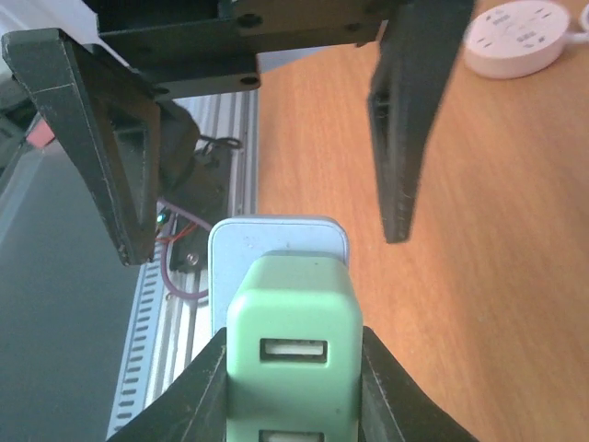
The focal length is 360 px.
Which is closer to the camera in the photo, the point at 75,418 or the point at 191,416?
the point at 191,416

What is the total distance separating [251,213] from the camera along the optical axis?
445 millimetres

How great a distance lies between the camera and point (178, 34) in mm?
125

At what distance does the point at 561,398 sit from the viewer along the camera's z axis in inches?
9.58

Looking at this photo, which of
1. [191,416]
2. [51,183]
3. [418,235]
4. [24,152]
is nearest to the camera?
[191,416]

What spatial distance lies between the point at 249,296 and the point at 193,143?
369 millimetres

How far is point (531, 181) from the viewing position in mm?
330

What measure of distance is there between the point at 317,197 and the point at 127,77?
296 mm

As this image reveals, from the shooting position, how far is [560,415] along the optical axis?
239 mm

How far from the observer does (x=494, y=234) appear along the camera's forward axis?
0.318 m

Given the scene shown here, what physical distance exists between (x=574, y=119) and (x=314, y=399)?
40.4 centimetres

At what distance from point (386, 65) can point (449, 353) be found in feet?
0.801

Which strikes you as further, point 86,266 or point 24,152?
point 24,152

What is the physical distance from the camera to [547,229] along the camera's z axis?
303 mm

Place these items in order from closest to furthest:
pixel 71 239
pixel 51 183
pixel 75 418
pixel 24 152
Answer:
pixel 75 418 < pixel 71 239 < pixel 51 183 < pixel 24 152

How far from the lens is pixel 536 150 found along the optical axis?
0.344m

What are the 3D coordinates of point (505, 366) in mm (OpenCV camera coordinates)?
(158, 110, 264)

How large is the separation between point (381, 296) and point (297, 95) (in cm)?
33.4

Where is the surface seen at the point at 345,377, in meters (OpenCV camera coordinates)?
(0.011, 0.033, 0.076)

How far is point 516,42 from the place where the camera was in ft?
1.270

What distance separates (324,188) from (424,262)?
145 mm

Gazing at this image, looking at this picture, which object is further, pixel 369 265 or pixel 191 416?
pixel 369 265

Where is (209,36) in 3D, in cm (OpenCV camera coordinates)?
(-3.0, -6.5, 12.9)
